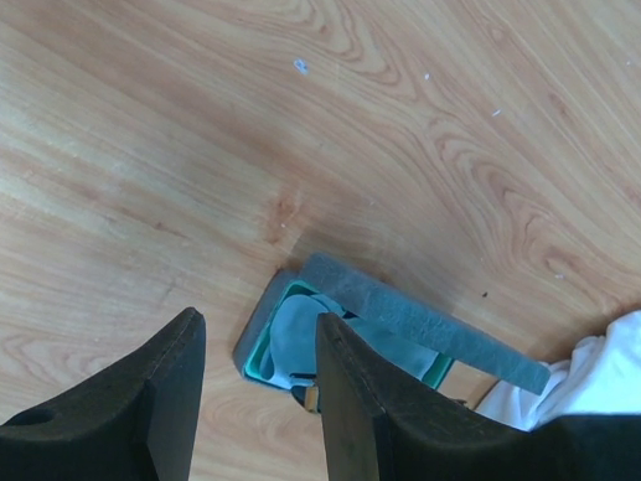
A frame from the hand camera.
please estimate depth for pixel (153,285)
26.9 centimeters.
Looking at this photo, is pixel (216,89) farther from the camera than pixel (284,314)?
No.
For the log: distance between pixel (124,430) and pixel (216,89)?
21.3 centimeters.
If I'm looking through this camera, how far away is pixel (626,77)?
41.1 centimeters.
